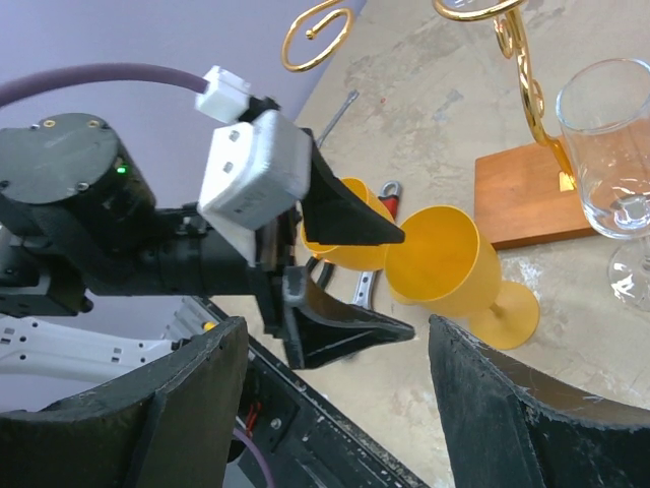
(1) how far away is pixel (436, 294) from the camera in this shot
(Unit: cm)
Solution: ~39.2 cm
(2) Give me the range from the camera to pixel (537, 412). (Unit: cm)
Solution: ~6.8 cm
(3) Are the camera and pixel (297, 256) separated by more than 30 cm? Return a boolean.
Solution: True
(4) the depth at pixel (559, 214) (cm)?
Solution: ~44.2 cm
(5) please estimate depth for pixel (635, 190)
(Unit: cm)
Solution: ~25.4 cm
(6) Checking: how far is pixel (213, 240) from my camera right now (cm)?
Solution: ~25.7 cm
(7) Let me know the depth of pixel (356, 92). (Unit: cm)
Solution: ~80.1 cm
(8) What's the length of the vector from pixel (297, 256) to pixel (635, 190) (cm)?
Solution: ~50.3 cm
